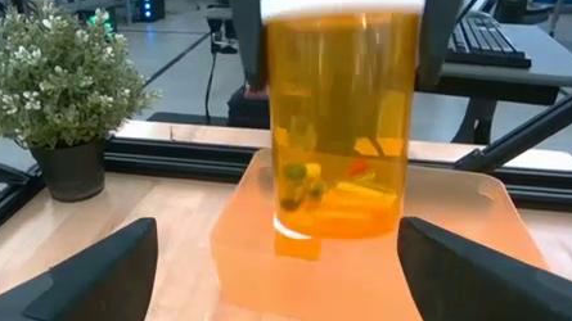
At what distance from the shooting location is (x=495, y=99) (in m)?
0.85

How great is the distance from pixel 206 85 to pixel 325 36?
3.30m

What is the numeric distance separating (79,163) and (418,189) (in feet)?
1.22

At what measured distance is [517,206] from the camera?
518 millimetres

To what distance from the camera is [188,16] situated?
5085 millimetres

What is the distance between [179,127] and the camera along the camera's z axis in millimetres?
664

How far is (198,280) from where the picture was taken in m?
0.37

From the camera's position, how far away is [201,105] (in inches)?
113.85

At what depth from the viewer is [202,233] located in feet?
1.43

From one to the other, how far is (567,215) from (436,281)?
51.2 cm

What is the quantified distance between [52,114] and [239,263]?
0.23 meters

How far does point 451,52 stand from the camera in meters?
0.85

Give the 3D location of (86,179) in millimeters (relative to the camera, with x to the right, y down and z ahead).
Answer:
(-232, 22, 462)

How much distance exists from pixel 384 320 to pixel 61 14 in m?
0.40

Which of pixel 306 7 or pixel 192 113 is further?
pixel 192 113

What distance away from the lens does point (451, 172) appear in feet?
1.46

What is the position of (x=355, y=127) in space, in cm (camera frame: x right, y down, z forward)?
(1.7, -0.8, 11.0)

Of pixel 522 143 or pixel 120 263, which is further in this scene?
pixel 522 143

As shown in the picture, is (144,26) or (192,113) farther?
(144,26)

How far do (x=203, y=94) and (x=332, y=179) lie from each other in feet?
10.14

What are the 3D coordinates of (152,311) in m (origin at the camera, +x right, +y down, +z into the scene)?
(-0.112, 0.126, 0.336)

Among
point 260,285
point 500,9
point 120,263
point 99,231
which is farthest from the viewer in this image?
point 500,9

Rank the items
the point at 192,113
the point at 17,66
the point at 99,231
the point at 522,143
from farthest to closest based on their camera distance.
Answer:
the point at 192,113 > the point at 522,143 > the point at 99,231 > the point at 17,66
